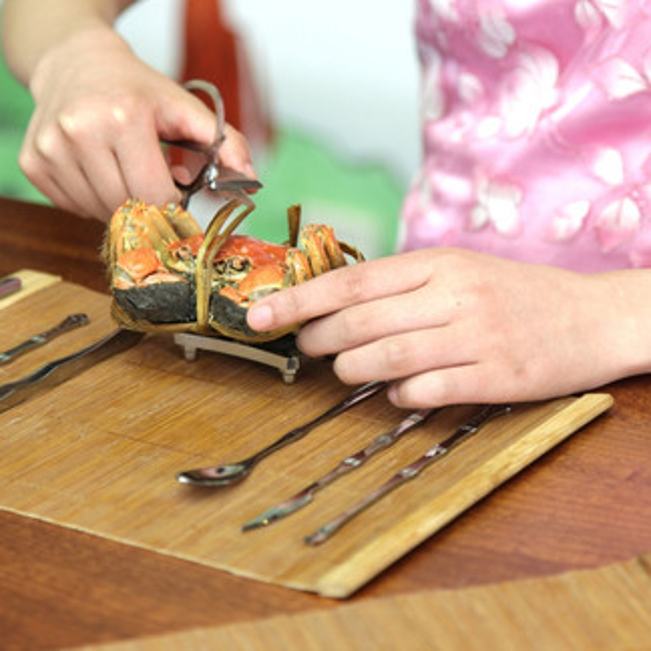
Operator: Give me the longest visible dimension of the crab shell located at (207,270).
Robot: about 10.2 cm
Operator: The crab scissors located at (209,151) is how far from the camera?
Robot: about 95.6 cm
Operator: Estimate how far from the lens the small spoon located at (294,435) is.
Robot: about 80.9 cm
